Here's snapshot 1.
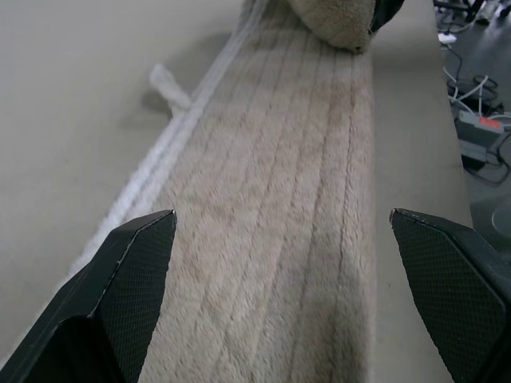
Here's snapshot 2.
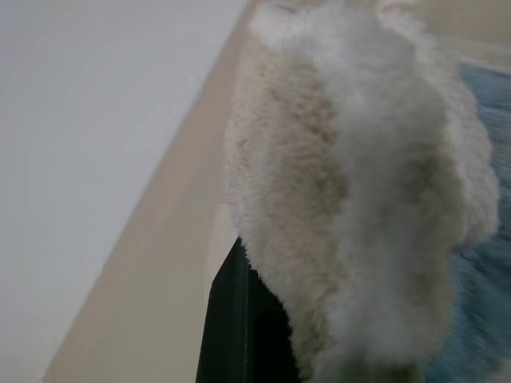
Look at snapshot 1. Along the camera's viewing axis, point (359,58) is 24.9 centimetres out.
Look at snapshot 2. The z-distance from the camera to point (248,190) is 6.5 centimetres.
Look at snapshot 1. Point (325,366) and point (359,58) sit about 22.9 centimetres from each other.
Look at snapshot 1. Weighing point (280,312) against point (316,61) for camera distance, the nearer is point (280,312).
